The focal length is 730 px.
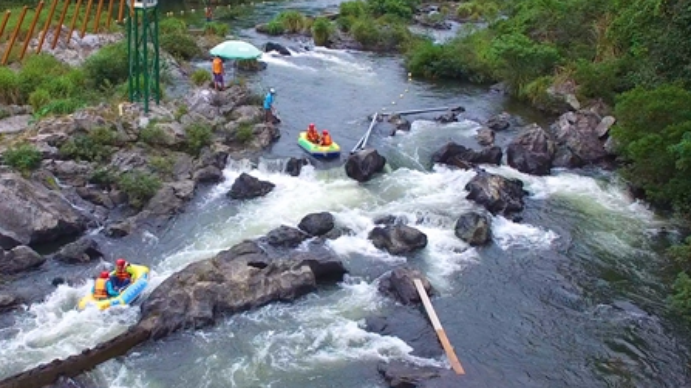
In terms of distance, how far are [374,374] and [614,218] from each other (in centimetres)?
1247

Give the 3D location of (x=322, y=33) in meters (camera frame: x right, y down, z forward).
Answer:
(-1.66, -11.14, 50.20)

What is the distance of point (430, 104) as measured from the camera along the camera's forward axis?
38.2m

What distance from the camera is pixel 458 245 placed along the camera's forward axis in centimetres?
2294

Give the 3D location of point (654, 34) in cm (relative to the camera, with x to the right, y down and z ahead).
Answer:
(1267, -664, 3179)

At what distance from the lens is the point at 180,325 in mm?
17567

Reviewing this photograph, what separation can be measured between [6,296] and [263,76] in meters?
25.7

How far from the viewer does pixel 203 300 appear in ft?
59.5

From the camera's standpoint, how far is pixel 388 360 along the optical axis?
56.8ft

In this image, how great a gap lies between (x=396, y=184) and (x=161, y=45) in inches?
780

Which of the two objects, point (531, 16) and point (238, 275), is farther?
point (531, 16)

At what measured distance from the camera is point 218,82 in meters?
35.1

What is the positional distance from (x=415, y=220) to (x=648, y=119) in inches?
366

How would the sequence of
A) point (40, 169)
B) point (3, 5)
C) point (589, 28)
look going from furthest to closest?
point (3, 5) > point (589, 28) > point (40, 169)

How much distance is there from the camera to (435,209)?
2513 centimetres

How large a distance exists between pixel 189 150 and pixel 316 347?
41.0ft

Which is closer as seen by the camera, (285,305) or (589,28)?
(285,305)

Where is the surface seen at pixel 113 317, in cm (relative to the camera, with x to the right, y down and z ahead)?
(-575, 307, 1762)

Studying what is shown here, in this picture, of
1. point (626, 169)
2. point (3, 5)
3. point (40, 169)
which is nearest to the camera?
point (40, 169)

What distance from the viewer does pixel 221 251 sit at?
68.9ft

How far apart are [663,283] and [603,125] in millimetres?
11874

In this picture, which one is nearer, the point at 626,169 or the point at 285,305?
the point at 285,305

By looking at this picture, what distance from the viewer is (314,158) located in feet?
94.8
